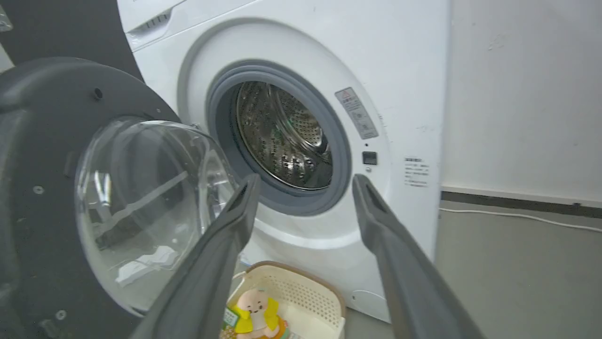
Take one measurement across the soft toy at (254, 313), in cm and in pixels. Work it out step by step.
Real size ~ 9.5 cm
Edges: (237, 314), (276, 312)
Size in the image = sqrt((276 - 237)**2 + (314 - 312)**2) = 39 px
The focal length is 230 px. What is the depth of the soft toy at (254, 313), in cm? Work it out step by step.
Distance = focal length * real size / size in the image = 230 * 9.5 / 39 = 56.0 cm
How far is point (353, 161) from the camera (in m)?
0.376
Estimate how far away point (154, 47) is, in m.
0.457
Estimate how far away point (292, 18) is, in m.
0.289
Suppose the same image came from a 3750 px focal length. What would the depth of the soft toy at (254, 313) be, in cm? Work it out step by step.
Distance = focal length * real size / size in the image = 3750 * 9.5 / 39 = 913.5 cm
